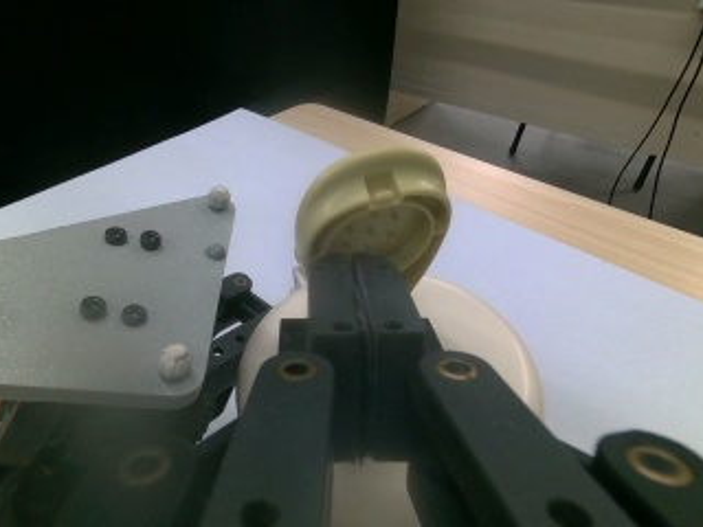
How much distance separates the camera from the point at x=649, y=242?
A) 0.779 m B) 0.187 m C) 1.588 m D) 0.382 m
D) 0.382 m

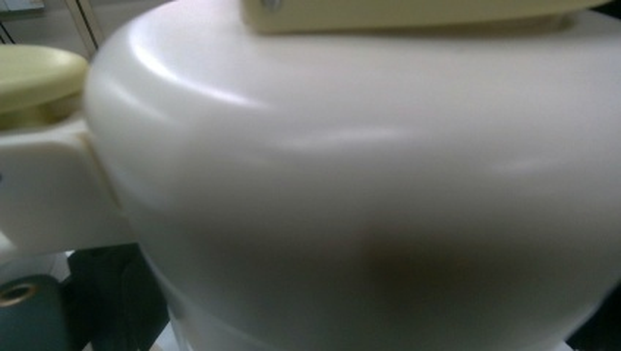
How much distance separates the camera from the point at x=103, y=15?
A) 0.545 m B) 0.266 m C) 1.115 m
C) 1.115 m

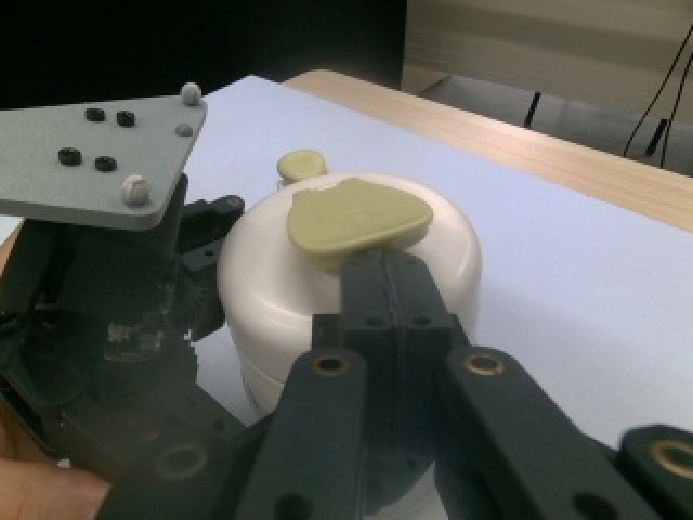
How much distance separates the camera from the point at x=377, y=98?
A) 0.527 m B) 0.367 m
A) 0.527 m

